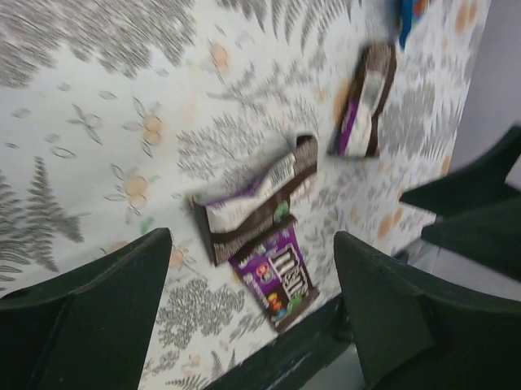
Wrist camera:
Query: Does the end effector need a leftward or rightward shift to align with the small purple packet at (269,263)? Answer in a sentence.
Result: Relative to the end effector, the small purple packet at (269,263) falls on the right.
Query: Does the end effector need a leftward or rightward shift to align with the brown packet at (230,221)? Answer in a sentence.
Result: Relative to the end effector, the brown packet at (230,221) falls on the left.
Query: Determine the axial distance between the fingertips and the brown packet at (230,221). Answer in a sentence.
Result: To be level with the brown packet at (230,221), the gripper must still advance 0.041 m.
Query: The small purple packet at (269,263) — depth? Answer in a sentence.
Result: The picture puts the small purple packet at (269,263) at a depth of 0.270 m.
